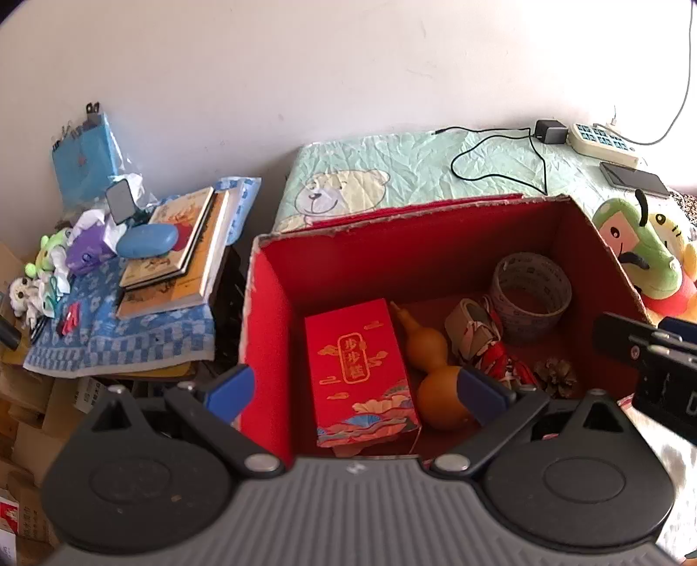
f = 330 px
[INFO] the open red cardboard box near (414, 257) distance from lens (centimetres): 30
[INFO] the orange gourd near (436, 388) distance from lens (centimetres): 25
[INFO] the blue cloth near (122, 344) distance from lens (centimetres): 40
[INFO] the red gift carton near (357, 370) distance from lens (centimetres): 27
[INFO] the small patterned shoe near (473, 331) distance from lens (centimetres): 28
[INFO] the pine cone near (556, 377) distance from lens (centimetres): 24
